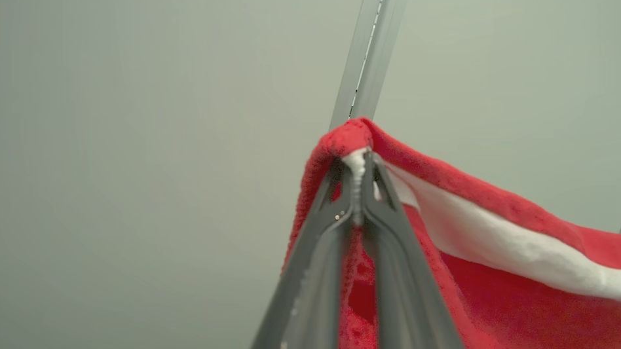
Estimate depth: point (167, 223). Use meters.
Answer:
Point (167, 223) has a depth from the camera of 0.475 meters.
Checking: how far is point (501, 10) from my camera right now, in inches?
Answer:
Point (501, 10) appears at a camera distance of 21.5 inches.
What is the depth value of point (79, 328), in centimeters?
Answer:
In this image, the depth of point (79, 328) is roughly 48.4 centimeters.
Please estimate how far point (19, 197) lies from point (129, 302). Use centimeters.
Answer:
Straight-line distance, point (19, 197) to point (129, 302): 19.8 centimeters.
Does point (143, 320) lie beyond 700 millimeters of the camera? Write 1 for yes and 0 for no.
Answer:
0
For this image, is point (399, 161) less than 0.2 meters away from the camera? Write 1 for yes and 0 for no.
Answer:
1
